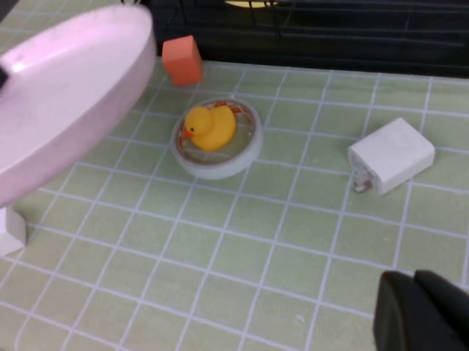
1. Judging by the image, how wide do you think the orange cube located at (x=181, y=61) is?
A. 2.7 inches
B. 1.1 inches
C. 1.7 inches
C. 1.7 inches
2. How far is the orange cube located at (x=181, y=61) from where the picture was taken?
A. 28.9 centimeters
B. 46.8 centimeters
B. 46.8 centimeters
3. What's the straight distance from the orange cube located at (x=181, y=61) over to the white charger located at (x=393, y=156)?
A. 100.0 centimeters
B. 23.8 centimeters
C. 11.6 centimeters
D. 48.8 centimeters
B. 23.8 centimeters
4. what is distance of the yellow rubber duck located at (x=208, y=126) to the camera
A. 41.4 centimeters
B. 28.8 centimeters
A. 41.4 centimeters
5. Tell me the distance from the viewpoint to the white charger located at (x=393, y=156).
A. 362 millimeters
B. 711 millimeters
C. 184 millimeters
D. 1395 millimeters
A. 362 millimeters
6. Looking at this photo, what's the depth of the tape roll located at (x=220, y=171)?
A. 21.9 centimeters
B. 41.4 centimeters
B. 41.4 centimeters
